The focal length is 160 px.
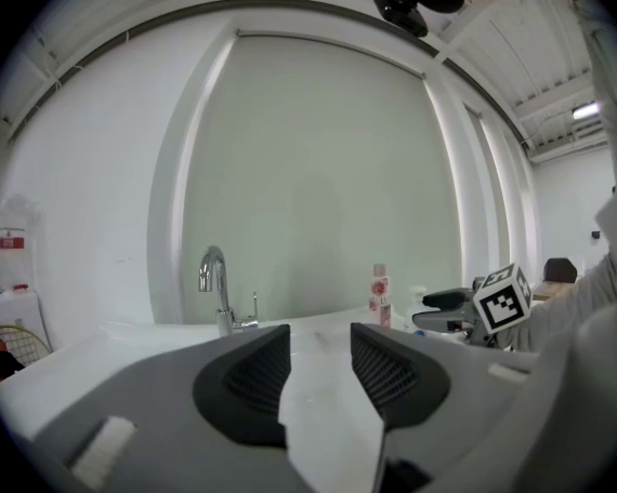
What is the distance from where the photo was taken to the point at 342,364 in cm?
33.7

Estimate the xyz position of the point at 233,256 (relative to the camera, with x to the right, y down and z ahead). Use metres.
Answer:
(-0.271, 0.037, 0.564)

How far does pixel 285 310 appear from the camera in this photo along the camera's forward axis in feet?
1.904

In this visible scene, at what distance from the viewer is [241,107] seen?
0.596m

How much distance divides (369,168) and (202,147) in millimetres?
737

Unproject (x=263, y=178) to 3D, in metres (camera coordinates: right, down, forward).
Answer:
(-0.177, -0.261, 0.598)

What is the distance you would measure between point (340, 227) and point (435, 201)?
0.627 m

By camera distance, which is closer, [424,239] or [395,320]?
[395,320]

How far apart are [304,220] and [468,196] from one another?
1.072 metres

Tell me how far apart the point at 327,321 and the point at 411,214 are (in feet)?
2.143

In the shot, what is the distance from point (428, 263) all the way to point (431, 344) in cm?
85.9

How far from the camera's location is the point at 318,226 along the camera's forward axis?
0.623m

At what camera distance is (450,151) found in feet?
2.647

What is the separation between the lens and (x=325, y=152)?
2.124ft

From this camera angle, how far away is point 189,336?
352 millimetres

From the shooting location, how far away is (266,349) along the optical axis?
0.245 ft

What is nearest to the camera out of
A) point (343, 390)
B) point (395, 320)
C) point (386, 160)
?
point (343, 390)

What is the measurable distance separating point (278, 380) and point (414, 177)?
3.206 ft

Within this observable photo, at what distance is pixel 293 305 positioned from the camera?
1.929 ft

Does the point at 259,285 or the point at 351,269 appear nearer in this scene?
the point at 259,285

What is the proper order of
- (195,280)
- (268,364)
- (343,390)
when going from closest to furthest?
(268,364), (343,390), (195,280)

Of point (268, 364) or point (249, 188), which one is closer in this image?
point (268, 364)

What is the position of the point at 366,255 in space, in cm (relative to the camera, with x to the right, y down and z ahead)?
(24.1, 3.9, 65.0)
